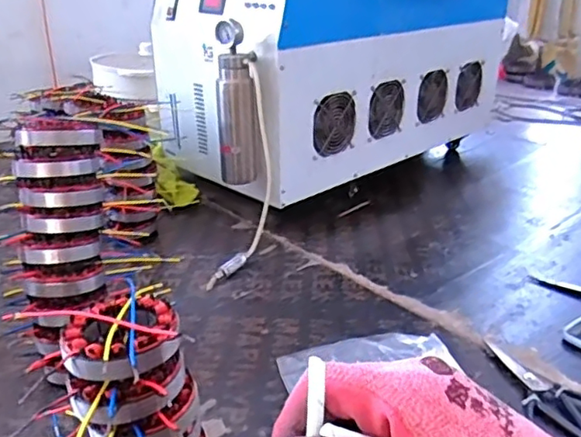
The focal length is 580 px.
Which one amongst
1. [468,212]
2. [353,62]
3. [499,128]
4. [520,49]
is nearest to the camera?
[353,62]

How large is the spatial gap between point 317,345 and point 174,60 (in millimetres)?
664

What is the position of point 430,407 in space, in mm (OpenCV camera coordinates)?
(51, 69, 215)

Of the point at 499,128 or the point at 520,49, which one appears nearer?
the point at 499,128

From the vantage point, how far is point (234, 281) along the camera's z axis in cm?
88.9

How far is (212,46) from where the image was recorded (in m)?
1.015

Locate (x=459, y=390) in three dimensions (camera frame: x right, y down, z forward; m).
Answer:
(0.065, 0.066, 0.223)

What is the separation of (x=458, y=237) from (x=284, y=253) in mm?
325

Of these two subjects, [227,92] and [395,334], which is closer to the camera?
[395,334]

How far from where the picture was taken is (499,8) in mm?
1330

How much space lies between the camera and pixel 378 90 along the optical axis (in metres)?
1.125

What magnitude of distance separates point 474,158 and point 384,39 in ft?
1.614

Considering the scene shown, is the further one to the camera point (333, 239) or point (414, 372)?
point (333, 239)

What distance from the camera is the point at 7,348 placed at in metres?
0.731

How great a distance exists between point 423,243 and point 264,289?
0.319 metres

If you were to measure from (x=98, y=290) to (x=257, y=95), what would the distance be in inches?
16.13

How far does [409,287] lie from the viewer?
869 millimetres

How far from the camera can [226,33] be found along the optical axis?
0.903 m

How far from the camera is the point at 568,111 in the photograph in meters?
1.808

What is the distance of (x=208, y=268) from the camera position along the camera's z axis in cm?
91.8

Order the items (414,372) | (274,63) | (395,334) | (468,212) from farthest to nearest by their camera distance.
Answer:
(468,212), (274,63), (395,334), (414,372)

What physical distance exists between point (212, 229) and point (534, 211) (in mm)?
663

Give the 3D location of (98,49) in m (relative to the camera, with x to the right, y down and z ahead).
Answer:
(-0.541, -0.476, 1.635)
